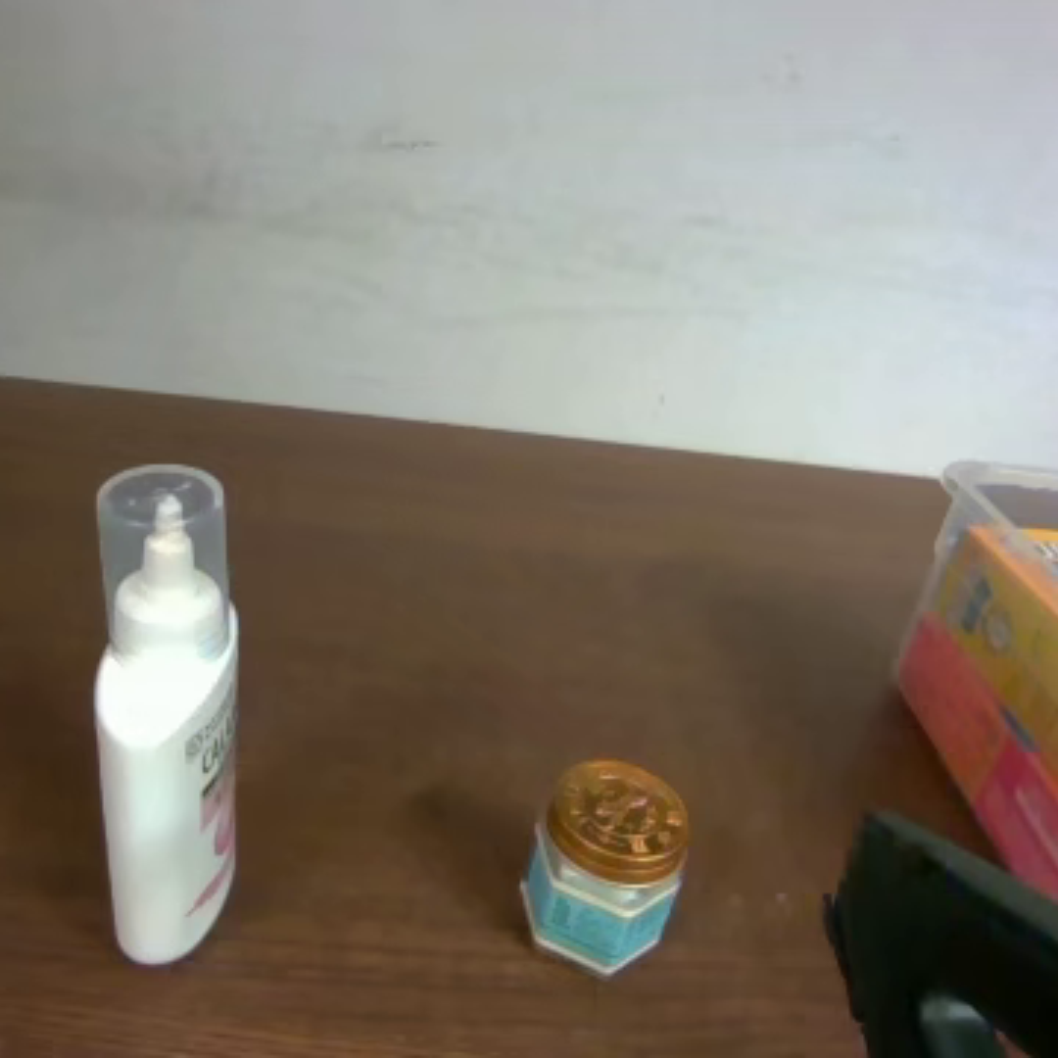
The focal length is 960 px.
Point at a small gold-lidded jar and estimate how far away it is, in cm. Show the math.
Position in the image: (601, 886)
Edges: (569, 960), (640, 767)
Size in pixels = √((640 - 569)² + (960 - 767)²) = 206 px
True size ≈ 6.1 cm
Depth = focal length · true size / size in pixels = 960 · 6.1 / 206 = 28.4 cm
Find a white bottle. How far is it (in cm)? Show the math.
Position in the image: (168, 662)
Edges: (98, 715), (233, 715)
Size in pixels = 233 - 98 = 135 px
True size ≈ 3.4 cm
Depth = focal length · true size / size in pixels = 960 · 3.4 / 135 = 24.2 cm
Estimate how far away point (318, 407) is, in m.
0.638
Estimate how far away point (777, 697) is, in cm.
40.7
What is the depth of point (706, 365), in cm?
60.6
